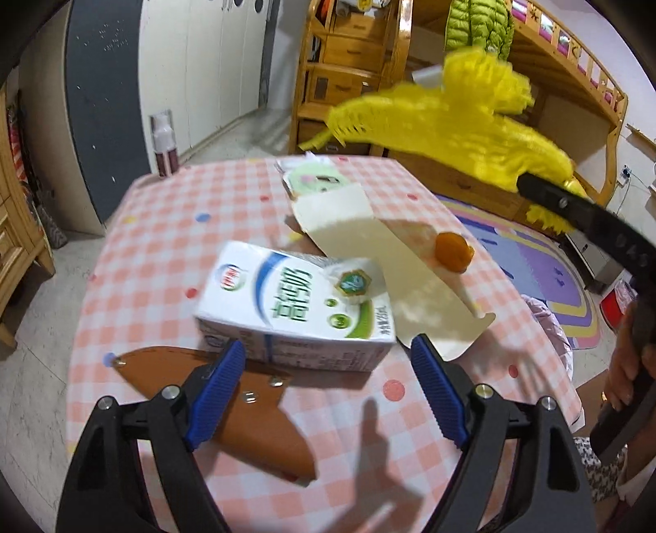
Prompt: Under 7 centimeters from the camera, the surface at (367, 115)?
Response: No.

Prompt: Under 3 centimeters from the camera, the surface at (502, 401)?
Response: No.

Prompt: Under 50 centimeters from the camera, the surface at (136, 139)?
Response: No.

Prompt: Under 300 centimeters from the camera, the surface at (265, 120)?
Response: Yes.

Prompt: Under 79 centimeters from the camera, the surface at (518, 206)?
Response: No.

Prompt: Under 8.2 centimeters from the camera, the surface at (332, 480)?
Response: No.

